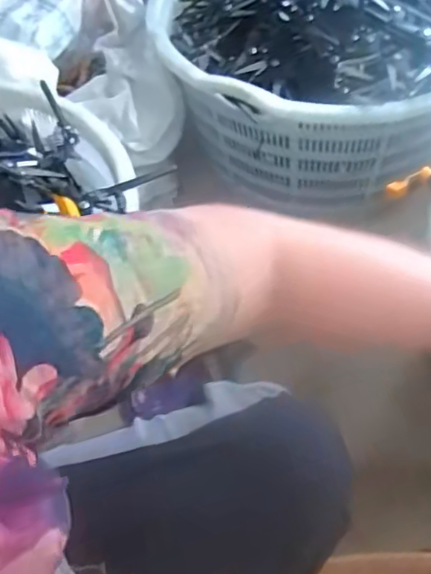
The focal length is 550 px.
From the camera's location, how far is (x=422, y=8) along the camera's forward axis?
0.868 meters

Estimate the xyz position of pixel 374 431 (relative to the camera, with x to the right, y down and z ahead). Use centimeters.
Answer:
(23.4, 20.4, 76.8)

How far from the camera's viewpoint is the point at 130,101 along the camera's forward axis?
2.905 ft

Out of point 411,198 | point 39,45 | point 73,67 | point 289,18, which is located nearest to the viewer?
point 411,198

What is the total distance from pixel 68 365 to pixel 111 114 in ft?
2.563

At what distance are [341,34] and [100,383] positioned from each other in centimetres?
73.1

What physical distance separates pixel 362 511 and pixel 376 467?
0.059 meters

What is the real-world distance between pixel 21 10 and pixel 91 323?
899 millimetres

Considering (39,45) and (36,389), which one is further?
(39,45)

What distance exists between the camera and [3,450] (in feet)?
0.685

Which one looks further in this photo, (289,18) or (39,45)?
(39,45)

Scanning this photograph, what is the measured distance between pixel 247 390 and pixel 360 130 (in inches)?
20.35

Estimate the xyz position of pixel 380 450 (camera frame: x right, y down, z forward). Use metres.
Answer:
(0.238, 0.228, 0.756)

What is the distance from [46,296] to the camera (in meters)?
0.219

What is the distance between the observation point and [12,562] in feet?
0.751

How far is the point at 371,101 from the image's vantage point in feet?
2.502

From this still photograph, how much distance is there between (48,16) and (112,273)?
2.808 feet

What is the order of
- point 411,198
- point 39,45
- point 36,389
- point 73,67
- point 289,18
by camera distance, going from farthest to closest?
point 73,67, point 39,45, point 289,18, point 411,198, point 36,389

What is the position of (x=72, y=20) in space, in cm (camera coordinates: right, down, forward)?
(-23.8, -46.8, 97.5)

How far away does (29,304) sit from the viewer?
0.697 ft

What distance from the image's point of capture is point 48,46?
0.964m

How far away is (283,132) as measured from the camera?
2.753 feet
